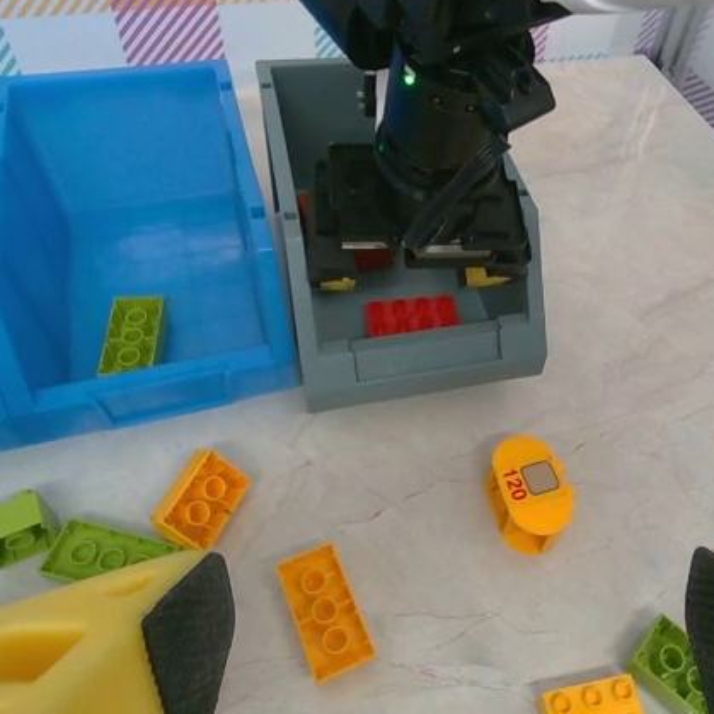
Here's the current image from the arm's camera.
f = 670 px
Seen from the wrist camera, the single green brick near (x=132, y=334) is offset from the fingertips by 8.2 inches to the left.
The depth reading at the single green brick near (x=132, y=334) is 16.9 inches.
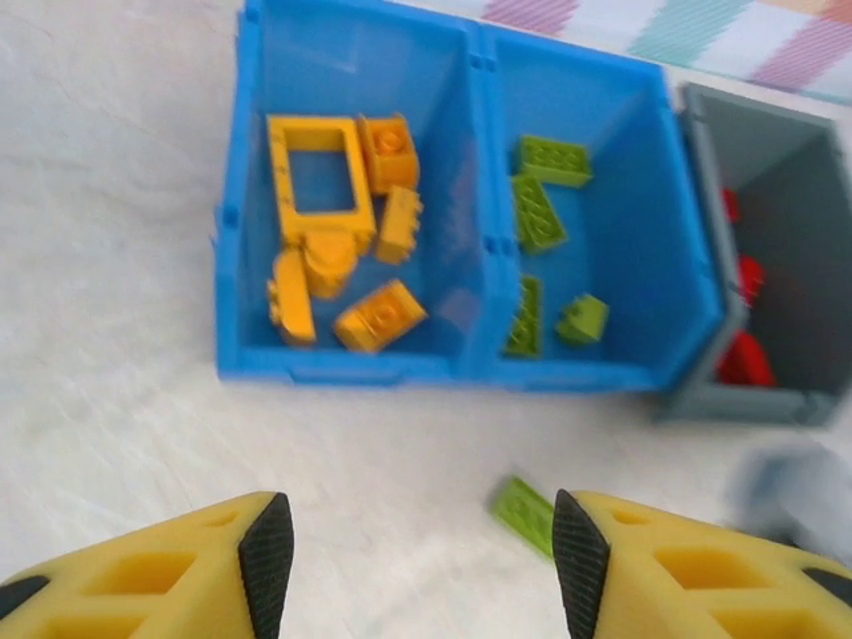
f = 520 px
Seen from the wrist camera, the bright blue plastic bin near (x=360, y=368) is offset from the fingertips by 1.4 inches to the left.
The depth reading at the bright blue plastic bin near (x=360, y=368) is 12.2 inches.
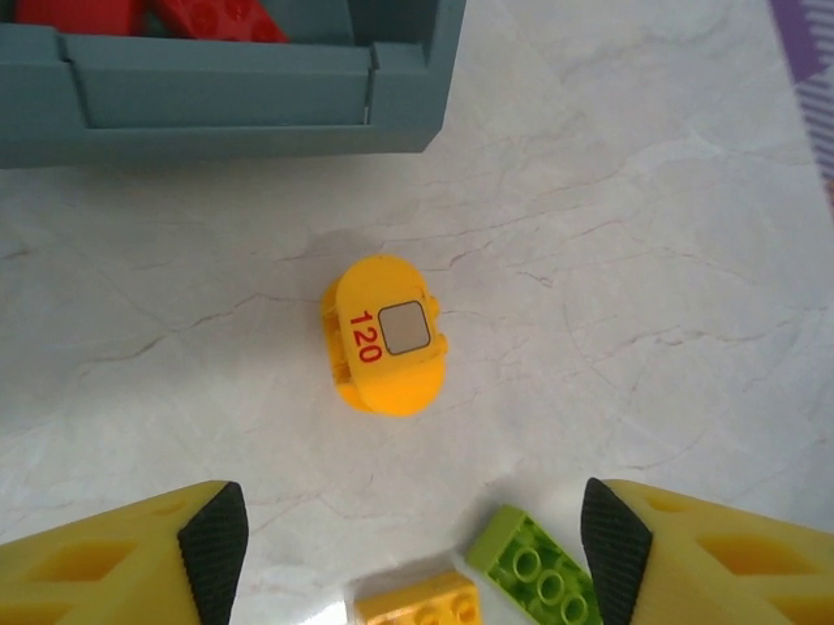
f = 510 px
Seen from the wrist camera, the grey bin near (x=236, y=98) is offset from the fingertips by 2.2 inches to the left.
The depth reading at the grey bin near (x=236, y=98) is 6.5 inches.
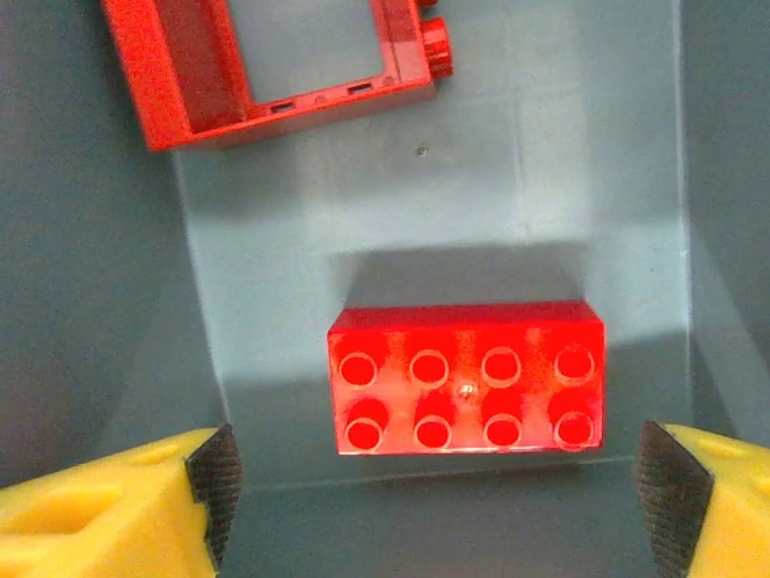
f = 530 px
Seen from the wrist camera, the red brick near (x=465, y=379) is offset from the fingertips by 0.3 inches to the right.
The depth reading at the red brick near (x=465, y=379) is 4.7 inches.
